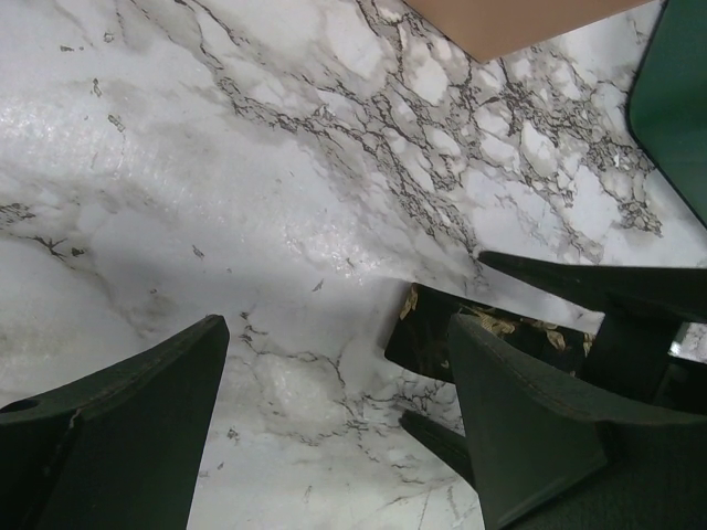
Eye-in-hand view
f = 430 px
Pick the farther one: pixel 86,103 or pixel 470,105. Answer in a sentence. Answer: For pixel 86,103 versus pixel 470,105, the deeper object is pixel 470,105.
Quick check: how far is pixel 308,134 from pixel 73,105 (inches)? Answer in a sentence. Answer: The 3D distance between pixel 308,134 and pixel 73,105 comes to 3.4 in.
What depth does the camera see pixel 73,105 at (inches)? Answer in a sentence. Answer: In this image, the depth of pixel 73,105 is roughly 5.7 in.
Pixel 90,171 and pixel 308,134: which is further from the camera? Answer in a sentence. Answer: Of pixel 90,171 and pixel 308,134, the one farther from the camera is pixel 308,134.
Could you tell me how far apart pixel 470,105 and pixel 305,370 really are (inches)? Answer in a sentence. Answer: From pixel 470,105 to pixel 305,370 it is 6.4 in.
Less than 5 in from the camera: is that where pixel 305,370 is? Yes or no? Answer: No
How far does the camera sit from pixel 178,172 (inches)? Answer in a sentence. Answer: The camera sees pixel 178,172 at a depth of 6.5 in.
